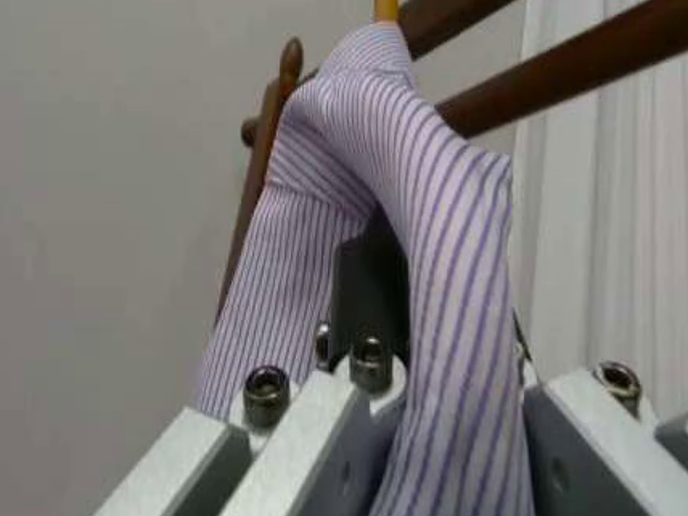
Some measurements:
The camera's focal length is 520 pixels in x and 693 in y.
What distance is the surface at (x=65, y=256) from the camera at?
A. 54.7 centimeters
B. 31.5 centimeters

A

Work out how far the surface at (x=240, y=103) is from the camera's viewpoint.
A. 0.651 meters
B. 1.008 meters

A

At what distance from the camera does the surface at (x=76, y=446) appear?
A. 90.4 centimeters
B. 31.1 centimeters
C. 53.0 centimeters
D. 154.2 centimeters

C

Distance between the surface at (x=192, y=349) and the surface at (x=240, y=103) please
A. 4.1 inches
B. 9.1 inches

B

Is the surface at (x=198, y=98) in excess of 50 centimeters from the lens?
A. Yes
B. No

A

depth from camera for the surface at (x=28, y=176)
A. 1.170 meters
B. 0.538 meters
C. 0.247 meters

B

